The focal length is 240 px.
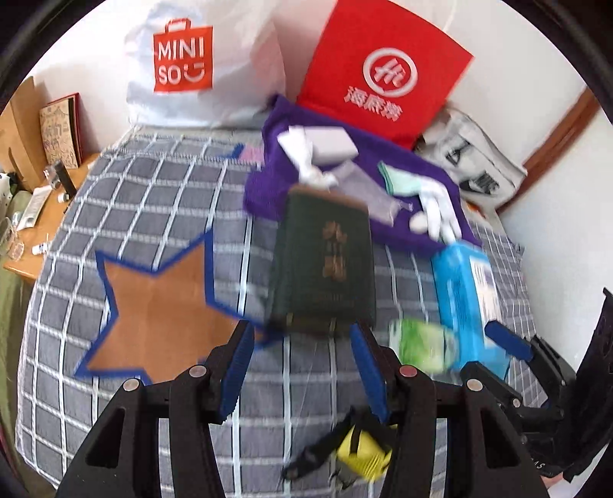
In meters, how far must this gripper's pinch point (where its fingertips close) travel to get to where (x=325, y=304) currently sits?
0.034

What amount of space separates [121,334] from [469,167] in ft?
1.988

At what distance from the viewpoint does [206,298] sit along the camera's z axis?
19.4 centimetres

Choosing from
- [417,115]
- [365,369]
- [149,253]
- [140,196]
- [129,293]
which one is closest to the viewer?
[365,369]

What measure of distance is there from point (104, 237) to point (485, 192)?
684mm

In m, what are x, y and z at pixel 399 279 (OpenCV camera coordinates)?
(0.118, 0.016, 0.270)

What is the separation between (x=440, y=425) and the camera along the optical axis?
0.198 m

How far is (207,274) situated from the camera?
20.3cm

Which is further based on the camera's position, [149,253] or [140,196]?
[140,196]

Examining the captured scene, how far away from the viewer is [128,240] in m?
0.188

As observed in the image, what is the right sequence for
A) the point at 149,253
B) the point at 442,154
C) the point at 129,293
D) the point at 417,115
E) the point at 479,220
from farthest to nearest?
the point at 479,220 > the point at 442,154 > the point at 417,115 > the point at 149,253 > the point at 129,293

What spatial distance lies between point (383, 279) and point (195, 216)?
0.220m

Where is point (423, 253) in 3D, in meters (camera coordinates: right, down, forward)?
(0.164, -0.018, 0.289)

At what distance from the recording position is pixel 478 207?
1.506ft

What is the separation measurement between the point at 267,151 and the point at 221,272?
16.7 centimetres

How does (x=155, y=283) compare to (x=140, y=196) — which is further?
(x=140, y=196)

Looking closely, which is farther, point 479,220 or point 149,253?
point 479,220

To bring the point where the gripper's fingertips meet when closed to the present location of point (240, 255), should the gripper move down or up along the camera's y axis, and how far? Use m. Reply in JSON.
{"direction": "up", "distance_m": 0.045}

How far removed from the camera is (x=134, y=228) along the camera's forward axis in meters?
0.196

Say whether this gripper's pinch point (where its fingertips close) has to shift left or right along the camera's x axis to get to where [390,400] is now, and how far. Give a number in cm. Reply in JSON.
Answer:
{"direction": "right", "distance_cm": 3.0}

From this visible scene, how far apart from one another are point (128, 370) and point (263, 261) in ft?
0.534

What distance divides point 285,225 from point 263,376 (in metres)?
0.126

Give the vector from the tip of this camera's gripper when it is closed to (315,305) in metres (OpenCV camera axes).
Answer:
(0.009, -0.009, 0.026)

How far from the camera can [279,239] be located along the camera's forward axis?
0.627 ft

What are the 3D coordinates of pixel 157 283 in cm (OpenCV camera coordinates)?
(-13.1, 1.5, 18.3)

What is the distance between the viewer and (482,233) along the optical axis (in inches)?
16.14

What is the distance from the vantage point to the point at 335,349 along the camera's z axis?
0.685 feet
